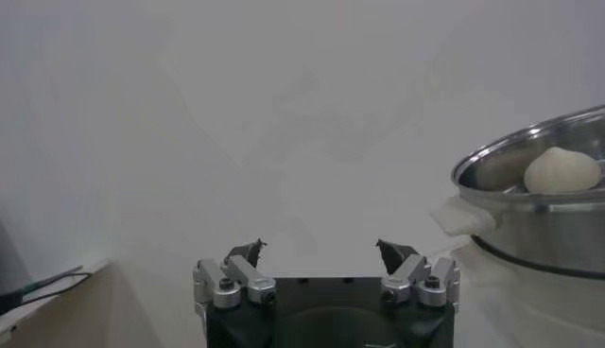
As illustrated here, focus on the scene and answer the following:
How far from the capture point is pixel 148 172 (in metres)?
0.647

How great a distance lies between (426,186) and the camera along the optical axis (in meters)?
0.638

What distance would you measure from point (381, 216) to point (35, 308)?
2.056 ft

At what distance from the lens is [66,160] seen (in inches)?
25.48

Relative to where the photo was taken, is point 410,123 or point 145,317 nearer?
point 410,123

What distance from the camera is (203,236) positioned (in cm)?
66.7

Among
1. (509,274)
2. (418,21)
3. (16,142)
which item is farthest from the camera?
(16,142)

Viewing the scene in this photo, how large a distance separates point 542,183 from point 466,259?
139 millimetres

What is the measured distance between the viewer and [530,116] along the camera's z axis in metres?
0.608

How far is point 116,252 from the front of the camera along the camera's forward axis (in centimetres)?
67.6

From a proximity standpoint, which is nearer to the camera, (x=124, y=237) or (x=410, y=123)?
(x=410, y=123)

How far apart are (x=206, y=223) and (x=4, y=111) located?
1.551 feet

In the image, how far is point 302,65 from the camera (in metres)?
0.605

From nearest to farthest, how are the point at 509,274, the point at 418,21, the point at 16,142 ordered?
the point at 509,274, the point at 418,21, the point at 16,142

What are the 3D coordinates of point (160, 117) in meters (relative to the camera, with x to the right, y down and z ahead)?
(-0.292, -0.117, 0.629)

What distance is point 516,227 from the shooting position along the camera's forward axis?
0.289 m

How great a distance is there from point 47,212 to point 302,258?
0.561 m

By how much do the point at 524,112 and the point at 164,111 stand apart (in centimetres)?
71.5

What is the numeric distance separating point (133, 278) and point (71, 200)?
0.213 meters

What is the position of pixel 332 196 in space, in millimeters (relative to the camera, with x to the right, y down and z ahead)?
(59, 43, 646)

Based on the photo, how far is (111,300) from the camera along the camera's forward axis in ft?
2.286

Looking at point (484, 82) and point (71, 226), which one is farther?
point (71, 226)

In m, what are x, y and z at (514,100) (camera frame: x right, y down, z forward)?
(0.413, -0.146, 0.603)
